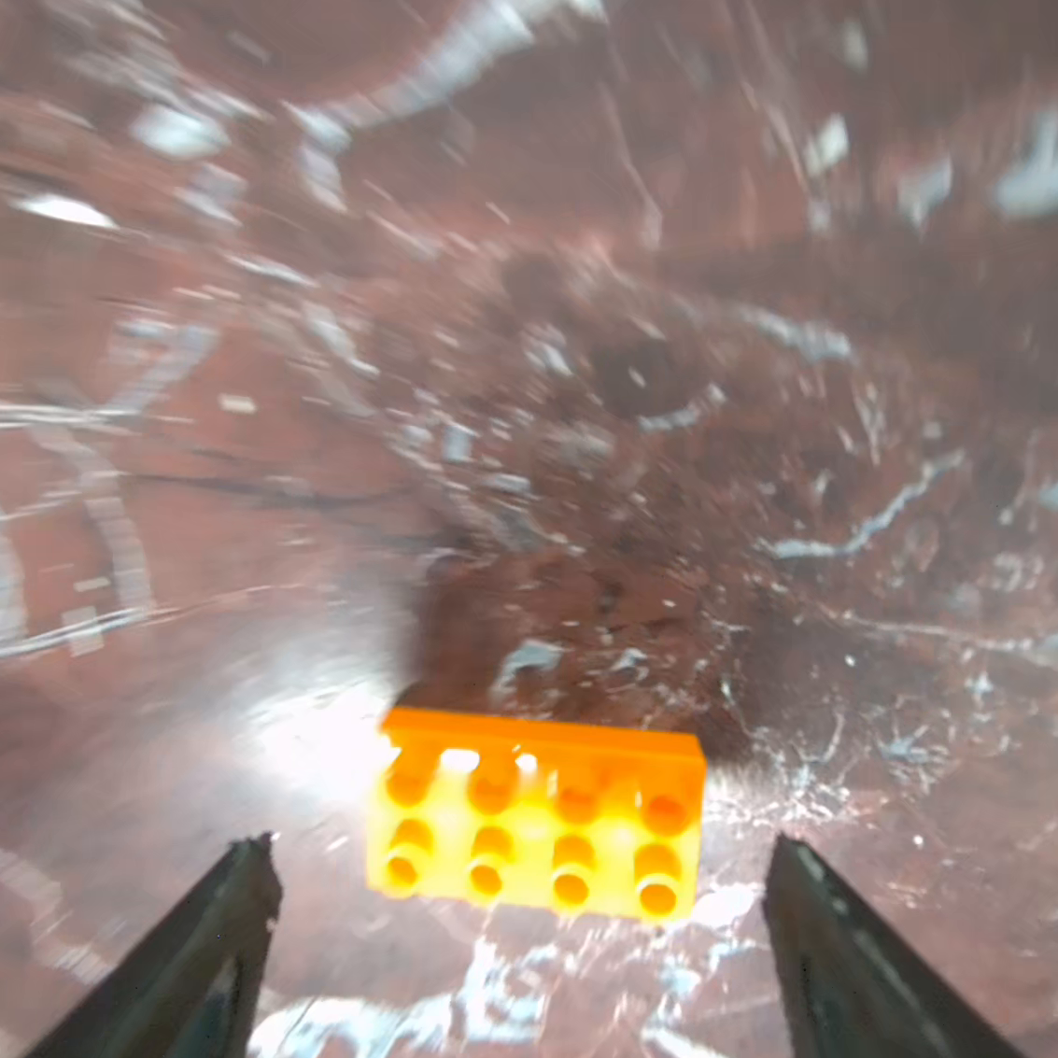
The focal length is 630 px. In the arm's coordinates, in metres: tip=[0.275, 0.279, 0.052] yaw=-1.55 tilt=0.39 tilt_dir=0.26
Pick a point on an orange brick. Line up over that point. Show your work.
Orange brick: pixel (521, 812)
Spot straight below the gripper: (529, 803)
Offset right in the image ≈ -0.002 m
Offset up in the image ≈ -0.002 m
Image right, in the arm's axes = (cos(yaw), sin(yaw)) = (cos(-1.55), sin(-1.55)) = (0.021, -1.000)
Image up, in the arm's axes = (-sin(yaw), cos(yaw)) = (1.000, 0.021)
Move = offset right × image right + offset up × image up = -0.002 × (0.021, -1.000) + (-0.002) × (1.000, 0.021) = (-0.002, 0.002) m
Goal = tip + move = (0.275, 0.279) + (-0.002, 0.002) = (0.273, 0.281) m
Length of the move = √((-0.002)² + 0.002²) = 0.003 m
Lined up to begin with (within 0.02 m)? 0.003 < 0.02, so yes
